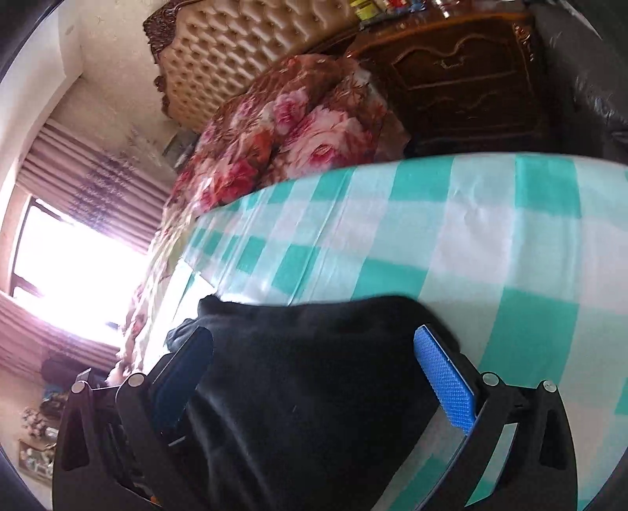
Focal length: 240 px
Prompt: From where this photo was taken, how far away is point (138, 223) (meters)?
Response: 2.0 m

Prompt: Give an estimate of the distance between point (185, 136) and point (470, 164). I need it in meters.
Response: 2.8 m

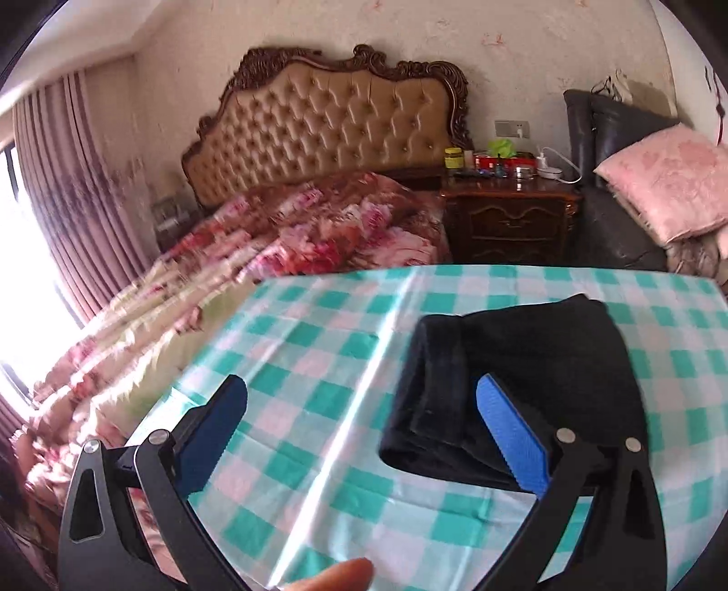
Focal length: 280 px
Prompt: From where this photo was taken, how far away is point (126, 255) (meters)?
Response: 1.7 m

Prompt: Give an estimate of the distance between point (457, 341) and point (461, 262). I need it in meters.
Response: 0.9 m

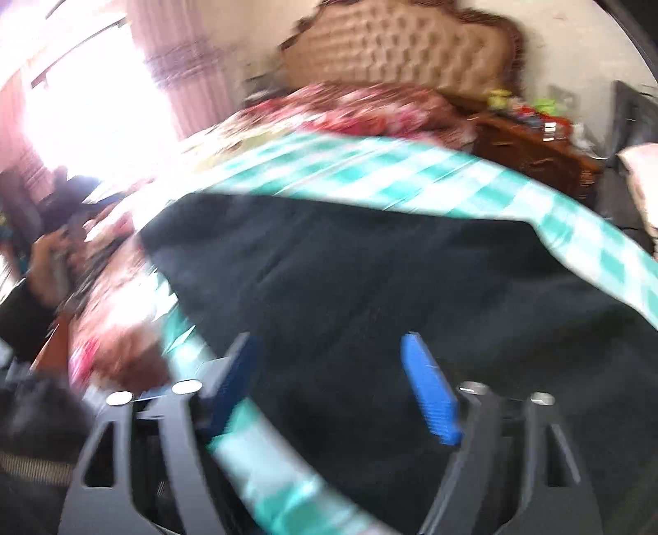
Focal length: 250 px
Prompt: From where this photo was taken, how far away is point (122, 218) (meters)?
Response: 0.7 m

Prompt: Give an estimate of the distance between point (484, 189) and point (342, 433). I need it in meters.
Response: 0.4 m

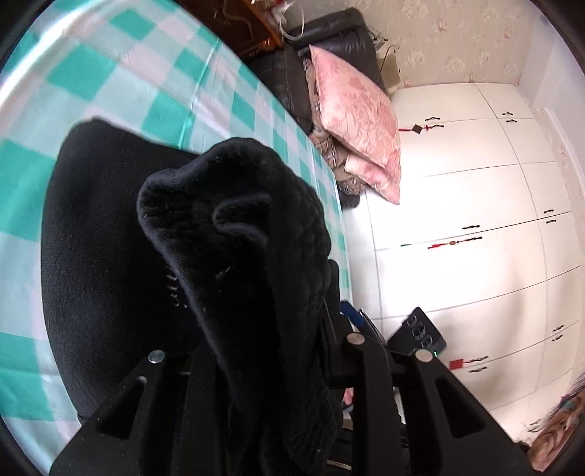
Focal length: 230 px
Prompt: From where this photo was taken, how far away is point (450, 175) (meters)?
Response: 1.1 m

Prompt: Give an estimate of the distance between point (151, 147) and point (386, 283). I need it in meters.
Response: 1.3 m

